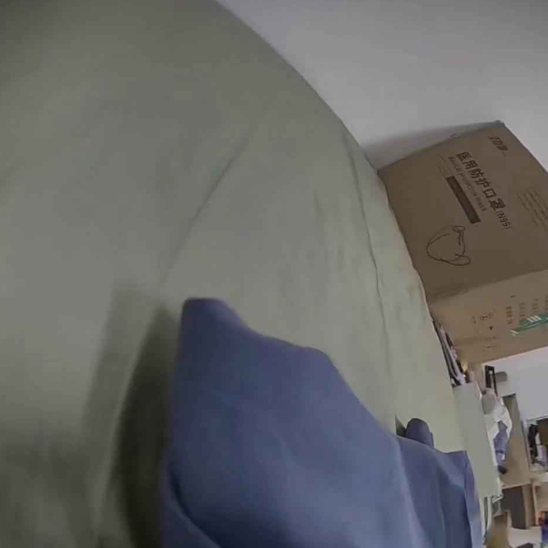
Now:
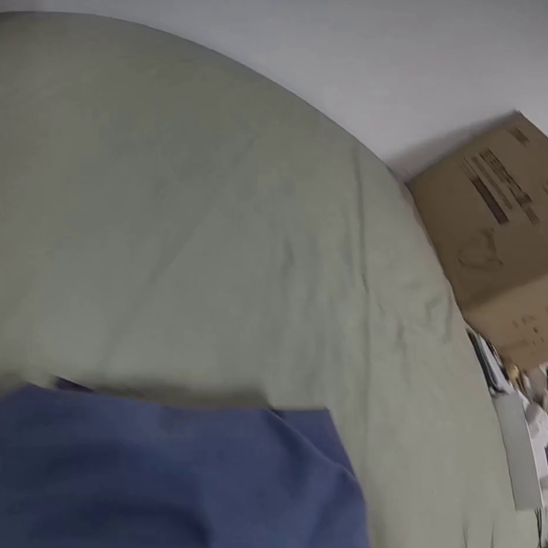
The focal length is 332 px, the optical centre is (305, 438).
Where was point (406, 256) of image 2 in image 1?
[390, 239]
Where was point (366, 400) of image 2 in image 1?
[388, 370]
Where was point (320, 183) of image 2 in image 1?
[328, 152]
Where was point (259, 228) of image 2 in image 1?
[294, 173]
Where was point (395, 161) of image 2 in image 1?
[371, 150]
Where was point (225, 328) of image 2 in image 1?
[285, 262]
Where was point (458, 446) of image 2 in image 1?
[440, 427]
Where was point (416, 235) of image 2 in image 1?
[392, 223]
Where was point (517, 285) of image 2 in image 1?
[484, 283]
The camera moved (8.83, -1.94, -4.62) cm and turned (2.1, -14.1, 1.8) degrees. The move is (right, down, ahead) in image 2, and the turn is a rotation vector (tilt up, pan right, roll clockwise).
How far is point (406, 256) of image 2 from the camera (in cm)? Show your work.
Same point in image 1: (390, 239)
Lens distortion: too large to triangulate
Estimated depth: about 55.4 cm
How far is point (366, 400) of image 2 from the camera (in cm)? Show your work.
Same point in image 1: (388, 370)
Lens distortion: small
Without the rotation = (388, 370) rotated by (-2.1, 14.1, -1.8) degrees = (479, 372)
Disparity in x = 479 - 366 = 113 px
Pixels from centre = 479 - 305 = 174 px
Depth = (focal length * move right - pixels from centre * move ahead) / disparity = (332 * 8.83 - 174 * (-4.62)) / 113 = (2931.56 - (-803.88)) / 113 = 3735.44 / 113 = 33.1 cm
